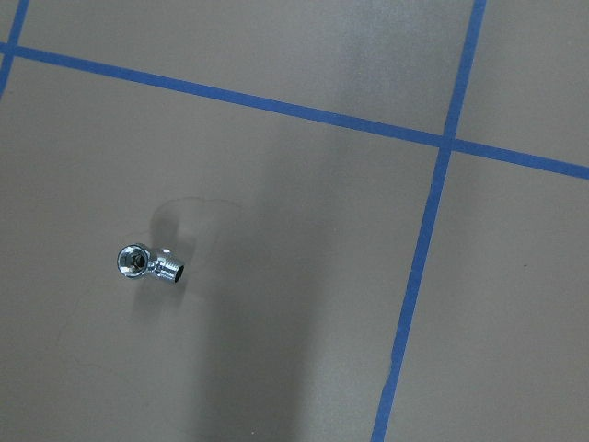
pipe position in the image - (149,265)
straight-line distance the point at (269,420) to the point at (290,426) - 0.7 in
